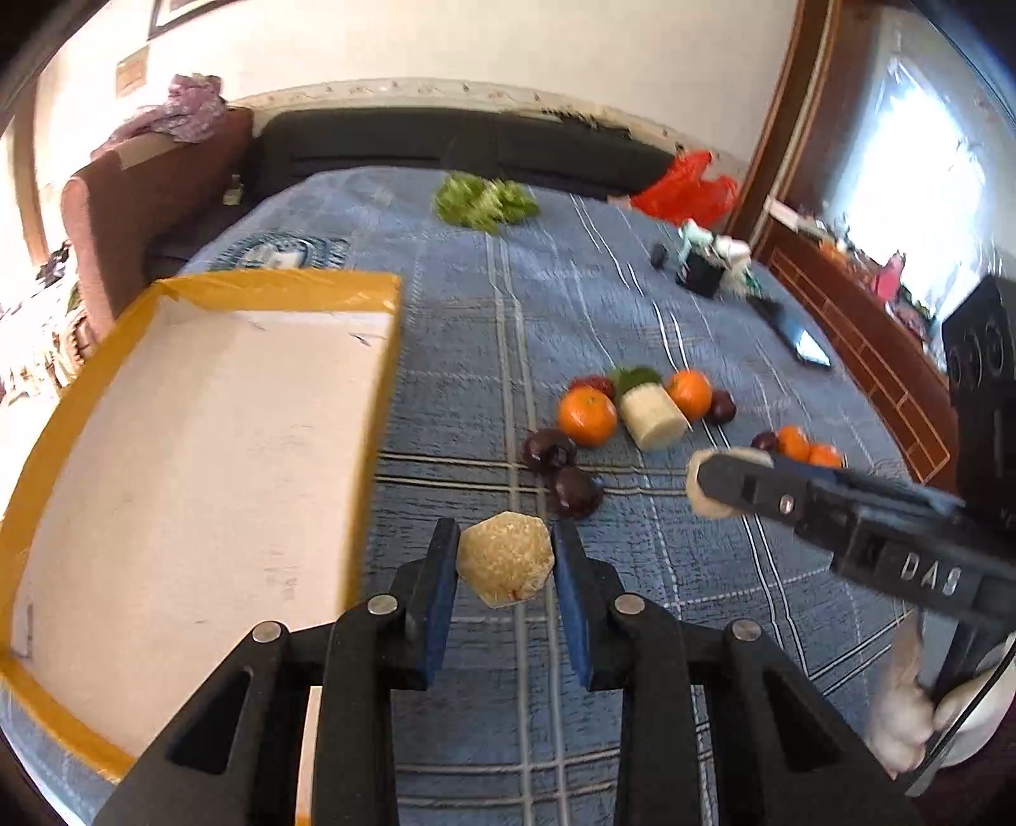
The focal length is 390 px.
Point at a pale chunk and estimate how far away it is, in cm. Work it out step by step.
Pixel: (506, 557)
Edge pixels: (463, 579), (550, 540)
Size in the image = sqrt((550 - 463)**2 + (579 - 540)**2) = 95 px
Actual size ~ 2.9 cm
Depth = focal length * actual size / size in the image = 390 * 2.9 / 95 = 11.9 cm
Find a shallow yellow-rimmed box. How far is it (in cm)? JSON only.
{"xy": [192, 497], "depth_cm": 15.8}
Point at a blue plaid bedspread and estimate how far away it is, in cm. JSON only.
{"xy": [552, 299], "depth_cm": 35.0}
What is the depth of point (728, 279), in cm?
46.3
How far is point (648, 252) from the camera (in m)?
0.502
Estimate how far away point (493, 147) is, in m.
1.191
